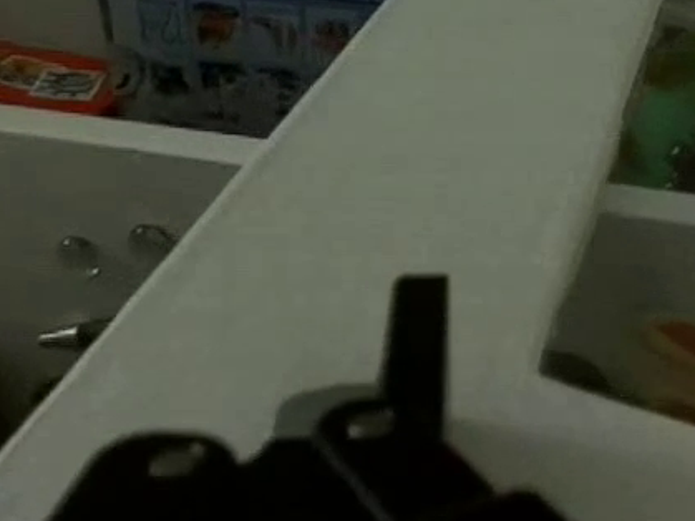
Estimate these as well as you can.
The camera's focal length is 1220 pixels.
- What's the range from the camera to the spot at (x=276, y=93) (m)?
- 0.697 metres
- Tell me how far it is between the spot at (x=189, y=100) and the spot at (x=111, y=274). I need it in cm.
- 24.5 centimetres
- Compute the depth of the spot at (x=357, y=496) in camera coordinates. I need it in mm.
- 112 millimetres
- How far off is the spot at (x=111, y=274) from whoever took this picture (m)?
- 0.496 metres
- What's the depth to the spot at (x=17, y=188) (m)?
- 0.490 metres
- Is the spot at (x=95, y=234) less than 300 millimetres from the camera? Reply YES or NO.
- NO
